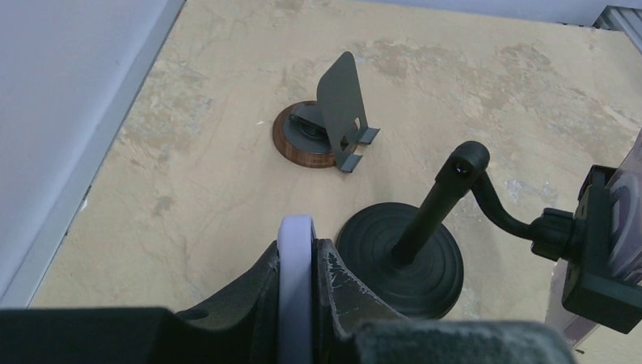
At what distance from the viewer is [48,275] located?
0.896 feet

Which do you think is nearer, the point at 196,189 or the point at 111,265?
the point at 111,265

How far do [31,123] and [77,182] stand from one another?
0.210 feet

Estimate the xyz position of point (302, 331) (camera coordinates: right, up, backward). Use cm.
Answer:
(-0.5, -4.4, -10.1)

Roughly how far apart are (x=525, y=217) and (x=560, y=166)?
0.096 m

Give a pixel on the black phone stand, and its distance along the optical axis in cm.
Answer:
[401, 259], 28.1 cm

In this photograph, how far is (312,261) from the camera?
121mm

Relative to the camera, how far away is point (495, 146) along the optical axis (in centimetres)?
39.7

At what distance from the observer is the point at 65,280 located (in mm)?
272

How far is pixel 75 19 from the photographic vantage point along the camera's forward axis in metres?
0.340

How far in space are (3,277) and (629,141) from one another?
0.660 m

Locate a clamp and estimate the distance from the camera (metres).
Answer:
(597, 259), 0.148 metres

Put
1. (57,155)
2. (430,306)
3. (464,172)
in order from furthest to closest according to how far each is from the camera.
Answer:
(57,155) → (430,306) → (464,172)

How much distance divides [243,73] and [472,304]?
35.6 cm

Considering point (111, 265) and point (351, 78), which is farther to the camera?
point (351, 78)

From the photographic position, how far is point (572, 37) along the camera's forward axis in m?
0.551

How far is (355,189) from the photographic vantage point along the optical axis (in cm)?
34.6

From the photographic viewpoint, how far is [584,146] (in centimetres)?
41.0

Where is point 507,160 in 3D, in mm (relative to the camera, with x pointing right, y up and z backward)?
(209, 24, -386)

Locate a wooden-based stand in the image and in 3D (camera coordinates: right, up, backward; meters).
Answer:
(305, 142), at (-0.016, 0.040, -0.362)
